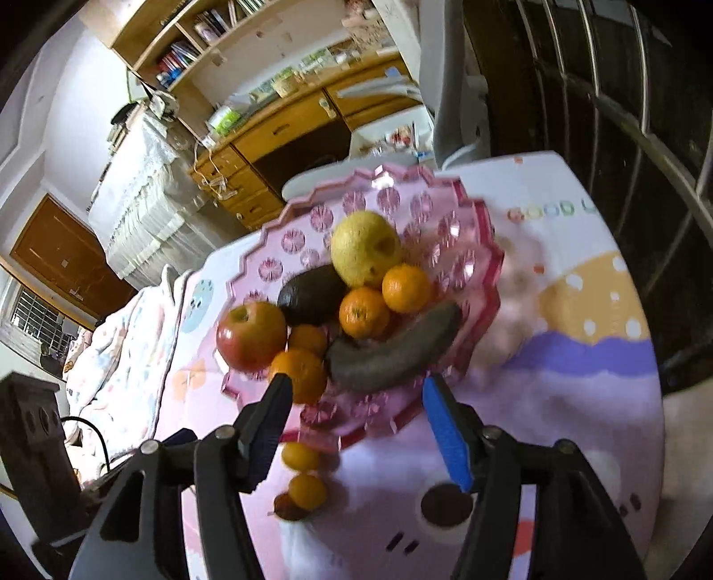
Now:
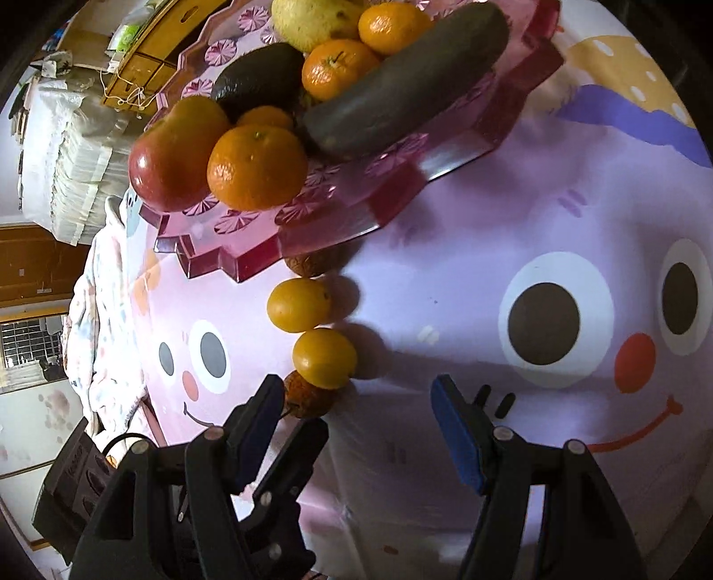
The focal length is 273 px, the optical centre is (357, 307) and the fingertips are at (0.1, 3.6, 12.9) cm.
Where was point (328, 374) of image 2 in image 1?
[306, 501]
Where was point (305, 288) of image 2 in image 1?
[307, 449]
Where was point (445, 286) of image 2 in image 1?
[390, 471]
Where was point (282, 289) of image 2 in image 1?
[294, 446]
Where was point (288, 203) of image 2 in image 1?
[310, 405]
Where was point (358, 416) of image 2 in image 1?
[317, 531]
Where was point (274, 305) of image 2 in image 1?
[286, 452]
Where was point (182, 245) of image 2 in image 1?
[238, 399]
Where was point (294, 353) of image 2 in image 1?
[290, 483]
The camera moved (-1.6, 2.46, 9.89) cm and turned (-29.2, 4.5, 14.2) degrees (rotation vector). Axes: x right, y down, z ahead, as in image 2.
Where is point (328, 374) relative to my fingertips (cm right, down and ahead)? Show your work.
In image 1: (306, 501)
Lens distortion: too large to triangulate
Estimated depth ~ 13.5 cm
Right of the camera = (x - centre x) * depth / focal length = (328 - 357) * 13.5 / 273 = -1.4 cm
Down from the camera = (y - centre y) * depth / focal length = (374 - 307) * 13.5 / 273 = 3.3 cm
Offset = (right, down, depth) - fingertips = (-1.4, 3.3, 13.5) - (0.1, 3.6, 12.9) = (-1.5, -0.3, 0.6) cm
Would the fingertips close on that exact spot? maybe
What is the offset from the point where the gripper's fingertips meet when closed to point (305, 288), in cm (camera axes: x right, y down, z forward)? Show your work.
In image 1: (307, 449)
Lens distortion: too large to triangulate
Estimated depth ~ 13.8 cm
Right of the camera = (x - centre x) * depth / focal length = (305 - 357) * 13.8 / 273 = -2.6 cm
Down from the camera = (y - centre y) * depth / focal length = (288 - 307) * 13.8 / 273 = -1.0 cm
Offset = (right, down, depth) - fingertips = (-2.6, -1.0, 13.8) - (0.1, 3.6, 12.9) = (-2.7, -4.6, 0.9) cm
Would the fingertips close on that exact spot? no
